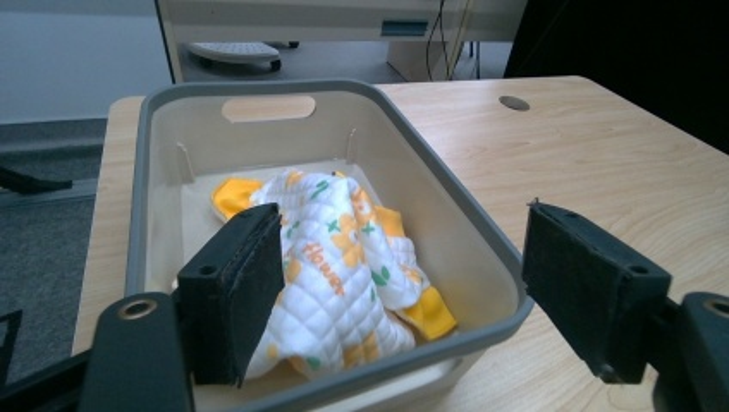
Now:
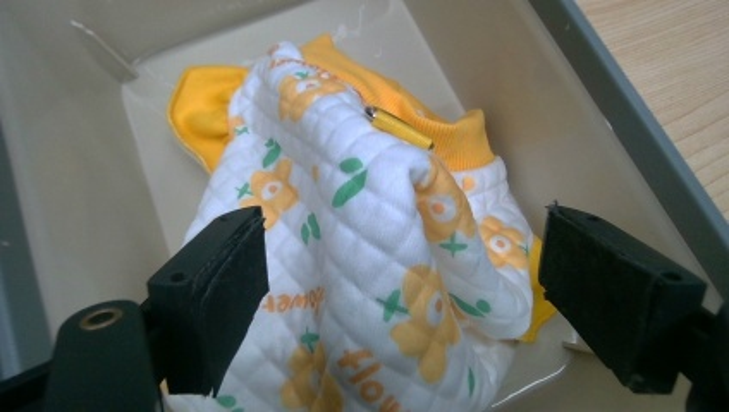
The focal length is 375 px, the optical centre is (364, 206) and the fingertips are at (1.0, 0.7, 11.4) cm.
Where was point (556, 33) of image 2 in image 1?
[430, 166]
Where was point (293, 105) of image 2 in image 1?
[294, 178]
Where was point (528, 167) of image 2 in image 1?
[428, 250]
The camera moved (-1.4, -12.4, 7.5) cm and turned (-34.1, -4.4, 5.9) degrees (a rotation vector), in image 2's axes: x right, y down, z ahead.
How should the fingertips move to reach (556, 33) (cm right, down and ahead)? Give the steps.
In image 1: (430, 166)
Lens distortion: small
Without the rotation = (430, 166) rotated by (34.1, 4.4, -5.9) degrees = (466, -127)
Disparity in y = -127 - 33 = -160 px
Pixels from centre = -127 - 206 = -333 px
Depth = (focal length * move down - pixels from centre * move ahead) / disparity = (375 * (-12.4) - (-333) * 7.5) / (-160) = (-4650 - (-2497.5)) / (-160) = -2152.5 / (-160) = 13.5 cm
Right of the camera = (x - centre x) * depth / focal length = (556 - 364) * 13.5 / 375 = 6.9 cm
Down from the camera = (y - centre y) * depth / focal length = (33 - 206) * 13.5 / 375 = -6.2 cm
From the fingertips = (right, down, depth) - fingertips = (6.9, -6.2, 13.5) - (1.0, 0.7, 11.4) = (5.9, -6.9, 2.1) cm
Between the fingers? no
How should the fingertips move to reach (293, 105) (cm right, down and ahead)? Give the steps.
In image 1: (294, 178)
Lens distortion: small
Without the rotation = (294, 178) rotated by (34.1, 4.4, -5.9) degrees = (293, -79)
Disparity in y = -79 - 105 = -184 px
Pixels from centre = -79 - 206 = -285 px
Depth = (focal length * move down - pixels from centre * move ahead) / disparity = (375 * (-12.4) - (-285) * 7.5) / (-184) = (-4650 - (-2137.5)) / (-184) = -2512.5 / (-184) = 13.7 cm
Right of the camera = (x - centre x) * depth / focal length = (293 - 364) * 13.7 / 375 = -2.6 cm
Down from the camera = (y - centre y) * depth / focal length = (105 - 206) * 13.7 / 375 = -3.7 cm
From the fingertips = (right, down, depth) - fingertips = (-2.6, -3.7, 13.7) - (1.0, 0.7, 11.4) = (-3.6, -4.4, 2.3) cm
Between the fingers? no
